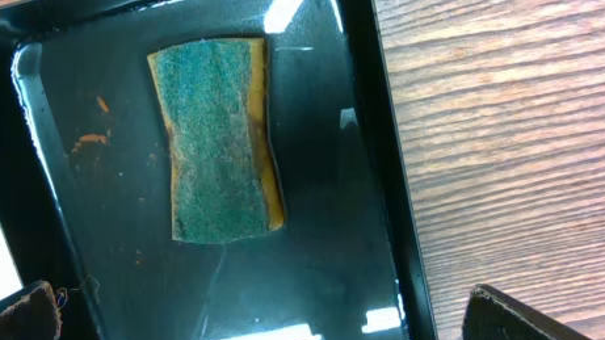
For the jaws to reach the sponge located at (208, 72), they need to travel 23 mm to the left, 24 mm up and 115 mm forward.
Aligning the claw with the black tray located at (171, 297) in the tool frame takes 50 mm to the left and 105 mm down.
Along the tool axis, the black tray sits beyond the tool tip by 113 mm.
